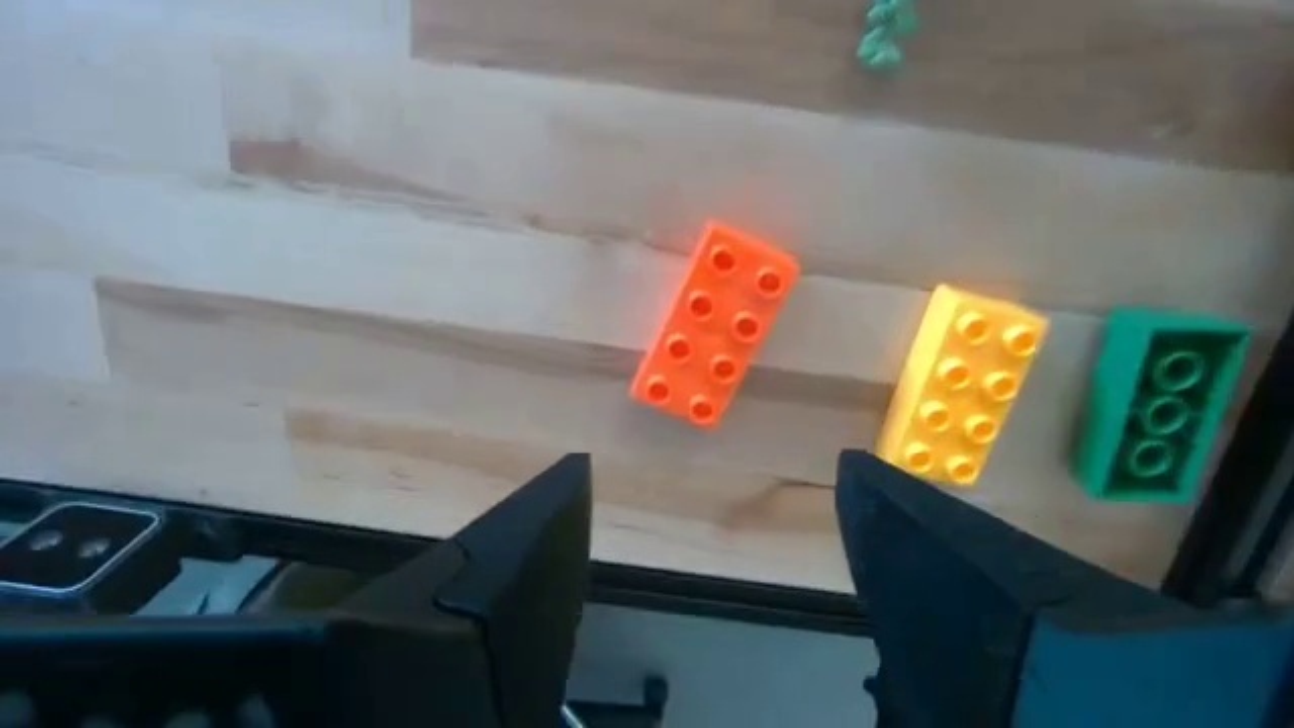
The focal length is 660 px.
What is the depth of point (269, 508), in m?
0.272
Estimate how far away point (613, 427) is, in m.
0.250
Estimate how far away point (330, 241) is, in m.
0.232
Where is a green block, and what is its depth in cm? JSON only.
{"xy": [1157, 407], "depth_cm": 21.8}
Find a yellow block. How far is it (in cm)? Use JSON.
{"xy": [965, 385], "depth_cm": 21.3}
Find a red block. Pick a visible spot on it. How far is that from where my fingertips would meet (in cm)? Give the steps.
Where the fingertips would meet: at (723, 476), depth ≈ 10.9 cm
Red block: at (712, 326), depth ≈ 21.6 cm
Forward = object depth - fingertip depth = 21.6 - 10.9 = 10.7 cm
Right of the fingertips ≈ 0.7 cm
Down from the fingertips ≈ -3.1 cm
Total distance = √(forward² + right² + down²) = √(10.7² + 0.7² + (-3.1)²) = 11.2 cm
